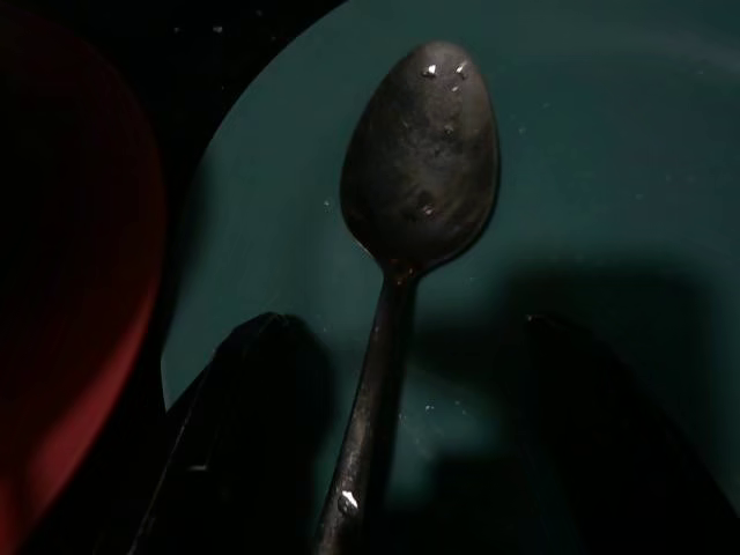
Verify: the surface at (x=190, y=415) has smaller depth from the camera than the surface at (x=390, y=163).
=> yep
If I'm looking through this camera, how far away is the metal spoon near (x=416, y=197)? No need to be exact.
=> 11 centimeters
From where this photo was taken, how far away is the surface at (x=300, y=245)? No need to be exact.
=> 12 centimeters
The surface at (x=186, y=198) is how far from the camera? No need to be exact.
=> 12 centimeters
How far is the metal spoon near (x=416, y=197) away from the surface at (x=374, y=267)? No need to be exact.
=> 2 centimeters
Say the depth of the surface at (x=374, y=267). No need to be exact.
=> 12 centimeters
please estimate depth for the surface at (x=701, y=330)
No need to be exact.
=> 10 centimeters
Give me the range from the camera to the surface at (x=635, y=169). No need to be exact.
=> 11 centimeters
